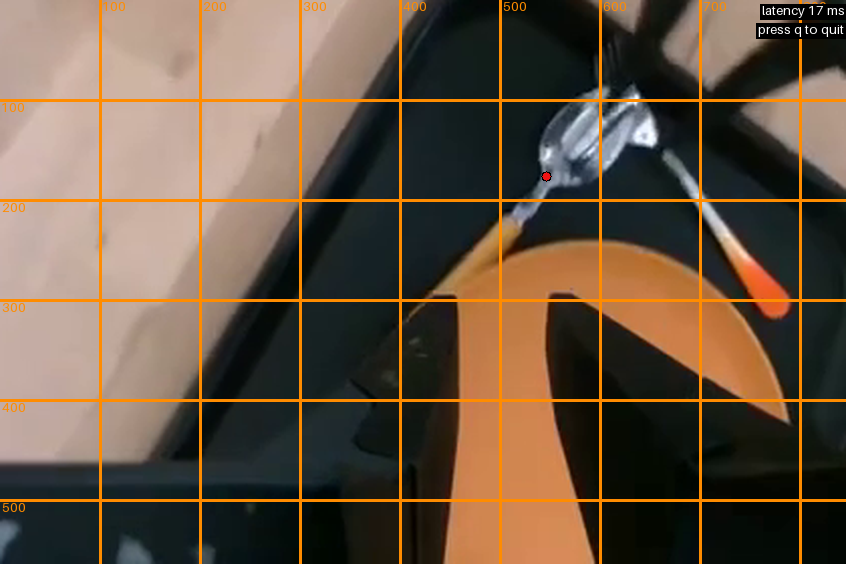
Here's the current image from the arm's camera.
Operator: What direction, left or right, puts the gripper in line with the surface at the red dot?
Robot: right
